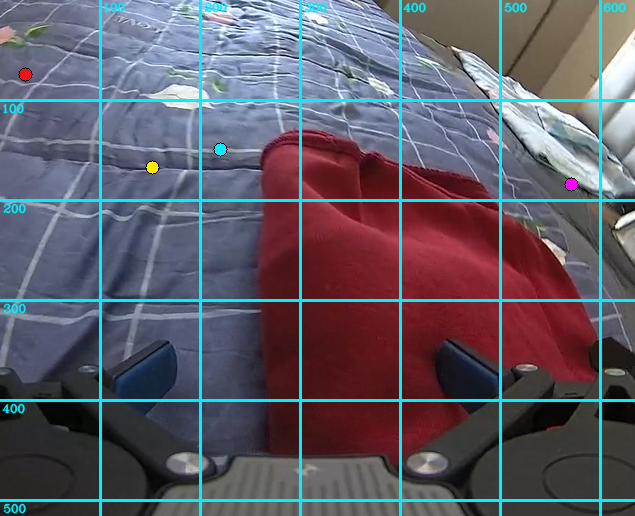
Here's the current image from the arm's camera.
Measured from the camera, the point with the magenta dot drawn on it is 72.2 centimeters away.
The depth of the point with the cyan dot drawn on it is 26.6 centimeters.
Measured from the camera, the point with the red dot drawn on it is 24.3 centimeters away.
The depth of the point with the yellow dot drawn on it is 23.8 centimeters.
